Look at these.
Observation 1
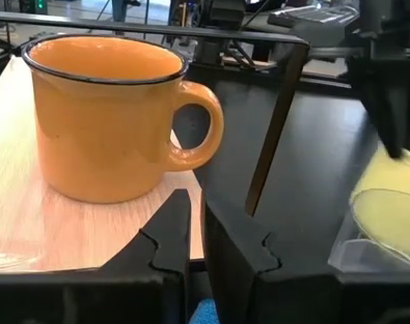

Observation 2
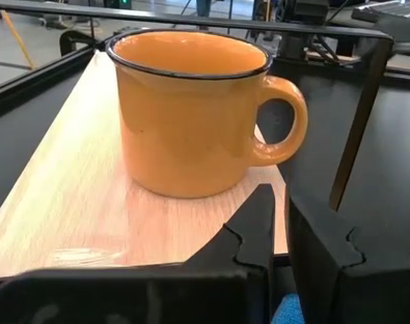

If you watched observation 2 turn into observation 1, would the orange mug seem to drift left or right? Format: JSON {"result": "left"}
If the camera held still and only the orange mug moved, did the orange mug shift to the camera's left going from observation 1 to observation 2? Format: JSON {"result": "no"}
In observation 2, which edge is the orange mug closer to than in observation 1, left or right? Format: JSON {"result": "right"}
